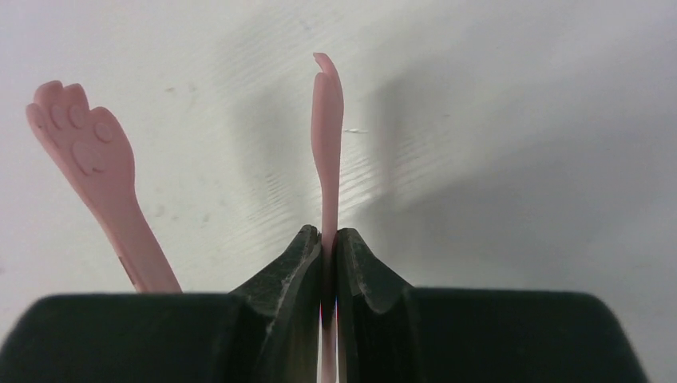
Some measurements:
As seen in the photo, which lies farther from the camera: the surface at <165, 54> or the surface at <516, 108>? surface at <165, 54>
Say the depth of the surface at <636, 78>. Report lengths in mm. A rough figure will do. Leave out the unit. 138
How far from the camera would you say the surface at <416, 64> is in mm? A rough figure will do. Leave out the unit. 166
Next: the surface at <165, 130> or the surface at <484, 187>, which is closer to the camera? surface at <484, 187>
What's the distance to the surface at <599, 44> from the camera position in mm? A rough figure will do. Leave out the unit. 142
